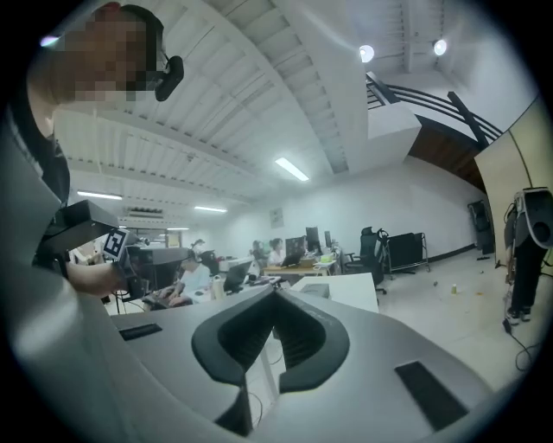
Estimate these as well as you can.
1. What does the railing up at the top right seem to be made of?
It looks like it's made of dark-painted metal.
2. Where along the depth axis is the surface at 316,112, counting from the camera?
The depth is 2.04 m.
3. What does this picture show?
It's a fisheye view of a bright, open workspace with people sitting at desks, a person with a blurred face close to the camera, and a dark gripper at the bottom.
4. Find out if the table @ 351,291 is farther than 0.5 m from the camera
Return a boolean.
true
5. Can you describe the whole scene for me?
This is a large white room with a ribbed ceiling, strip lights and a raised level with a dark railing on the right. People are sitting among desks and computer screens in the background, with a black office chair nearby. In the foreground there's a dark gripper over a grey surface, and a person with a blurred face is at the upper left.
